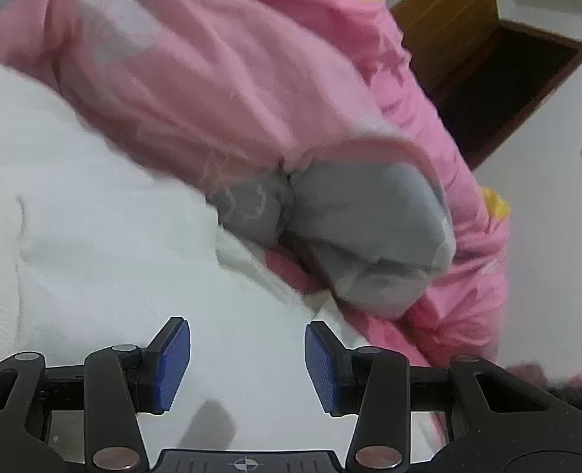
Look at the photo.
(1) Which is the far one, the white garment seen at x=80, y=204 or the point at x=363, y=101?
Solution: Out of the white garment seen at x=80, y=204 and the point at x=363, y=101, the one further from the camera is the point at x=363, y=101.
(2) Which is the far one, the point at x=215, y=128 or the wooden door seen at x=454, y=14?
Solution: Out of the point at x=215, y=128 and the wooden door seen at x=454, y=14, the one further from the camera is the wooden door seen at x=454, y=14.
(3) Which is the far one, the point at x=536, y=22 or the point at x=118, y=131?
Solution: Out of the point at x=536, y=22 and the point at x=118, y=131, the one further from the camera is the point at x=536, y=22.
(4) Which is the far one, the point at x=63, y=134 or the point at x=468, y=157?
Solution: Out of the point at x=63, y=134 and the point at x=468, y=157, the one further from the camera is the point at x=468, y=157.
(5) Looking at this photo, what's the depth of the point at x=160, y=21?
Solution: Looking through the camera, the point at x=160, y=21 is about 22.9 centimeters away.
